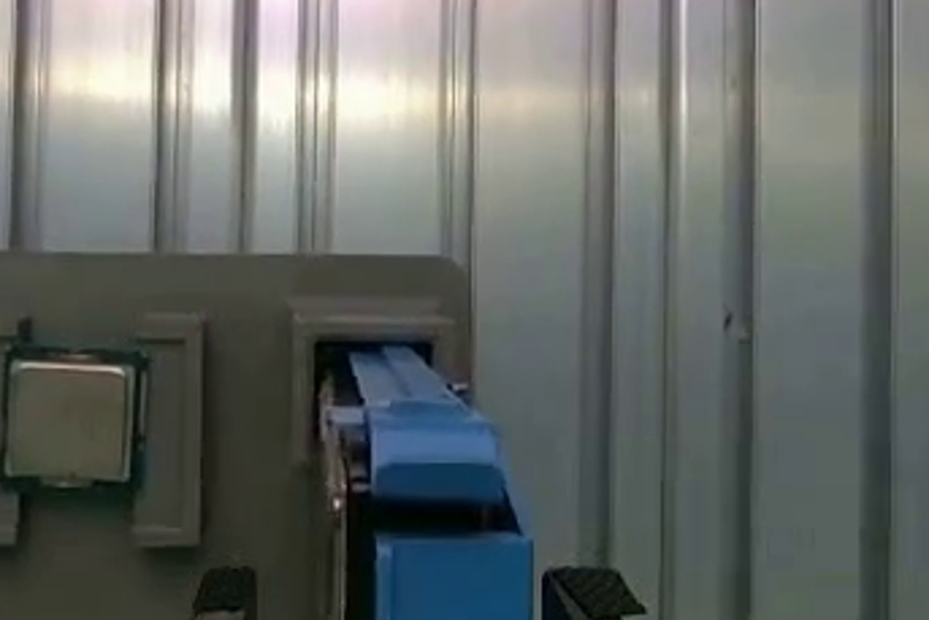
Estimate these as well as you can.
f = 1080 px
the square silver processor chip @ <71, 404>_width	33 millimeters
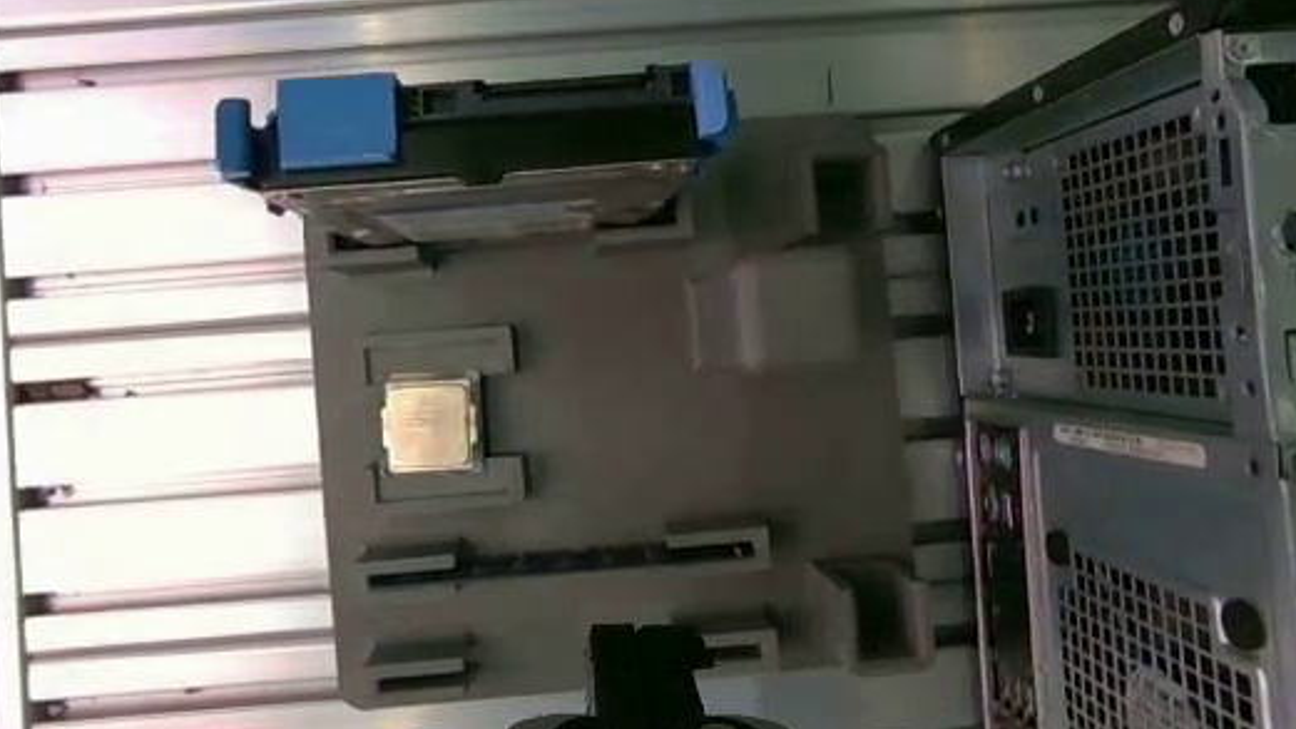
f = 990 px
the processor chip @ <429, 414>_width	34 millimeters
